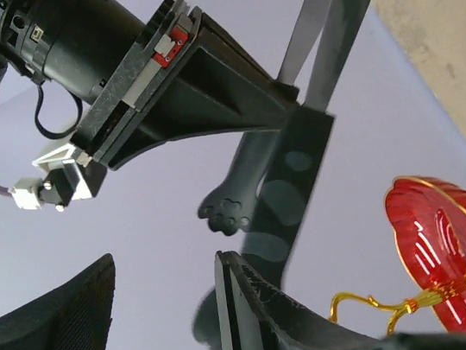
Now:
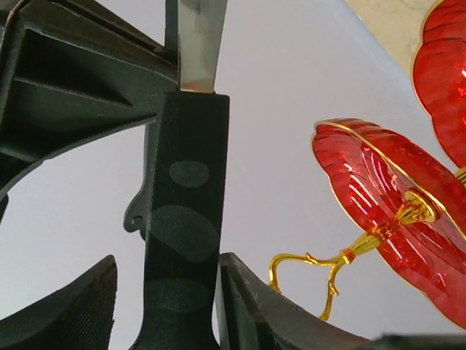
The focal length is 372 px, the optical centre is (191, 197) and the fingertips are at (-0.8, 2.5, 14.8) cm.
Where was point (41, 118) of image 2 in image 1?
[174, 110]
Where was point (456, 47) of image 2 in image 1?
out of view
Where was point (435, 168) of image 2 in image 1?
out of view
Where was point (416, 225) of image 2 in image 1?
out of view
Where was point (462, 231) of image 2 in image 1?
out of view
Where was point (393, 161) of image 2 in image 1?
out of view
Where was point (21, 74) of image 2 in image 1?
[180, 76]
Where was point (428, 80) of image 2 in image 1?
out of view
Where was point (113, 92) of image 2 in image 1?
[232, 103]
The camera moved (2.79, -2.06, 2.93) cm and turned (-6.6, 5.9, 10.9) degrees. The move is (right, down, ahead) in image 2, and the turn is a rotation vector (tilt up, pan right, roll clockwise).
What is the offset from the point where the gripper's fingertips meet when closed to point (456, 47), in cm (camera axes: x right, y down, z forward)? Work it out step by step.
Same point in image 1: out of view, so can't triangulate
Estimated depth ≈ 24.6 cm
Right of the camera ≈ 17.9 cm
Down from the camera ≈ -10.1 cm
From the fingertips = (right, down, depth) − fingertips = (17.9, -10.1, 24.6) − (-0.8, 2.5, 14.8) = (18.7, -12.6, 9.8) cm
Would closing now pinch that exact spot? no
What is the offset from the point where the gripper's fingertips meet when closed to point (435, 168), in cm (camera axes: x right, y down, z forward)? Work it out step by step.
Same point in image 1: out of view, so can't triangulate
Estimated depth ≈ 17.0 cm
Right of the camera ≈ 11.3 cm
Down from the camera ≈ -1.3 cm
From the fingertips = (right, down, depth) − fingertips = (11.3, -1.3, 17.0) − (-0.8, 2.5, 14.8) = (12.1, -3.8, 2.2) cm
Would closing now pinch that exact spot? no
